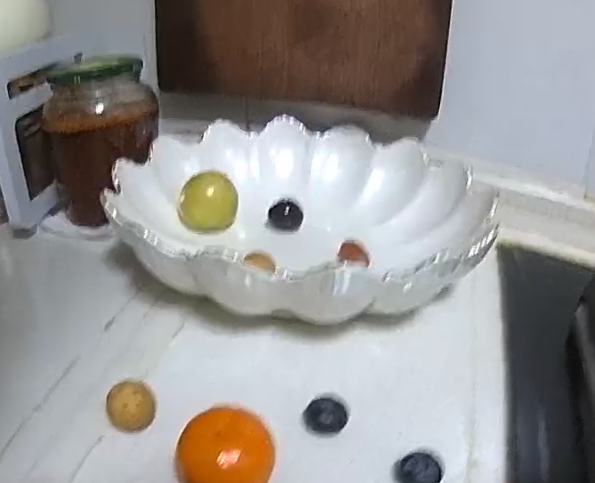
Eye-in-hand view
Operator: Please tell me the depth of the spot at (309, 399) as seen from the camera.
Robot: 29.2 cm
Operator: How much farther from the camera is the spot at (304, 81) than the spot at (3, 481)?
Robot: 26.8 cm
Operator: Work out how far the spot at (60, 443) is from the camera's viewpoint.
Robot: 25.3 cm
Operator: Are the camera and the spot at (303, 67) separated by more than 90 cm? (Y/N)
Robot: N
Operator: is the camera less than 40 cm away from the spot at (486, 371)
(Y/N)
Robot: Y
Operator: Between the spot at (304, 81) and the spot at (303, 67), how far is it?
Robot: 1.4 cm
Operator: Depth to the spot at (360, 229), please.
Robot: 46.7 cm
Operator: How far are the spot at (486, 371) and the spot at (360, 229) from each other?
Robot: 18.0 cm
